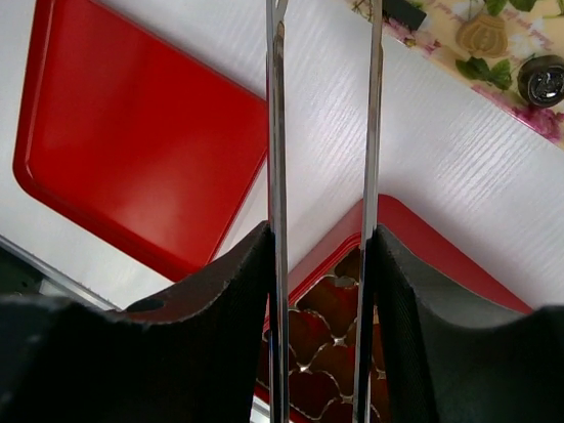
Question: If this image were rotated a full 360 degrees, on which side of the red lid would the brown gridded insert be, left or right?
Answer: right

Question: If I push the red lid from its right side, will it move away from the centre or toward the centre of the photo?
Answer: away from the centre

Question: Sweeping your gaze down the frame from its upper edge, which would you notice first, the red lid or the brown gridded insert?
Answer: the red lid

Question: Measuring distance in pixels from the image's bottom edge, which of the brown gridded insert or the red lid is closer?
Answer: the brown gridded insert

